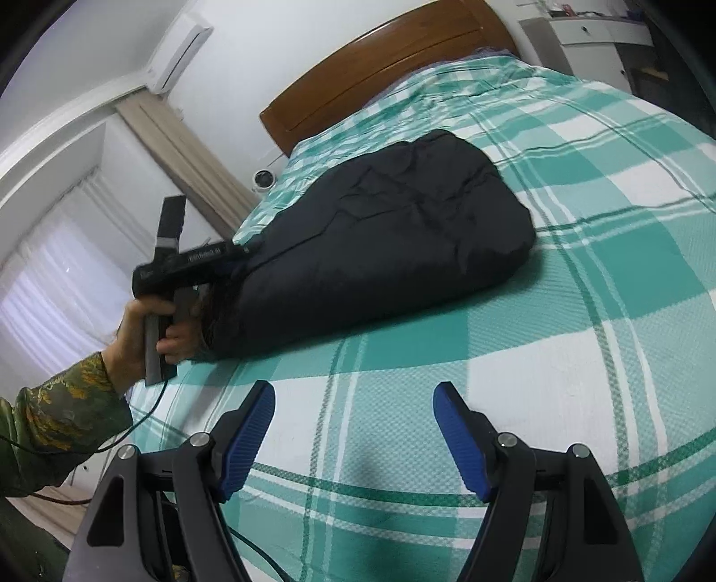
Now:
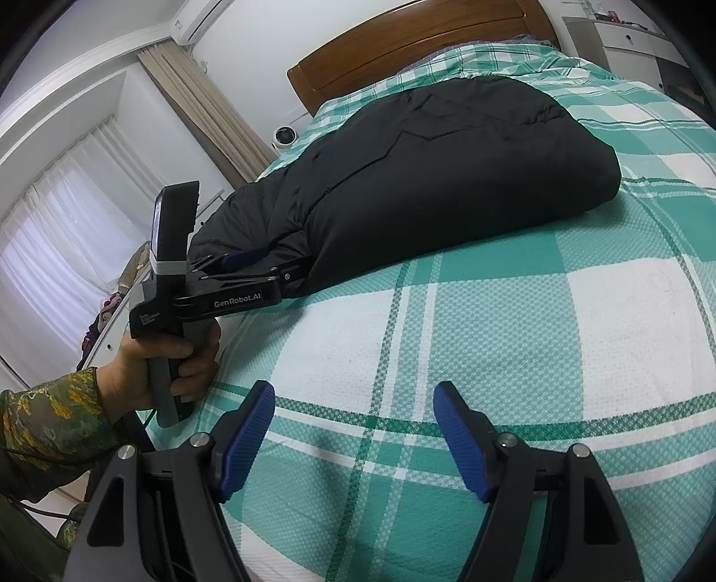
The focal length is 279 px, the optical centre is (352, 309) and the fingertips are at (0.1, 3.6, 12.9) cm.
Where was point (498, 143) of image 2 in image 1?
[419, 227]
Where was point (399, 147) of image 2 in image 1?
[333, 226]
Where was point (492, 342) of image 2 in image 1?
[393, 424]
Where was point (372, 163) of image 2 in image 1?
[309, 239]
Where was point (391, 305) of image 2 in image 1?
[325, 390]
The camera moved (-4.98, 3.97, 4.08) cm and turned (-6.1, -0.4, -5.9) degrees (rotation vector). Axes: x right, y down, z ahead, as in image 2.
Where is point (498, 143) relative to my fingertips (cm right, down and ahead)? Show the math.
In image 1: (419, 227)
Lens distortion: too large to triangulate
Depth ≈ 13.8 cm
Right of the camera ≈ 9.5 cm
Down from the camera ≈ -10.8 cm
From the fingertips = (right, down, depth) − fingertips = (9.5, -10.8, 13.8) − (0.1, 3.6, 12.9) = (9.4, -14.4, 0.9) cm
Between the fingers? no
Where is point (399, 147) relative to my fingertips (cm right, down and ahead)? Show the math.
In image 1: (333, 226)
Lens distortion: too large to triangulate
Depth ≈ 19.4 cm
Right of the camera ≈ 3.8 cm
Down from the camera ≈ -13.1 cm
From the fingertips = (right, down, depth) − fingertips = (3.8, -13.1, 19.4) − (0.1, 3.6, 12.9) = (3.7, -16.7, 6.5) cm
Between the fingers? no
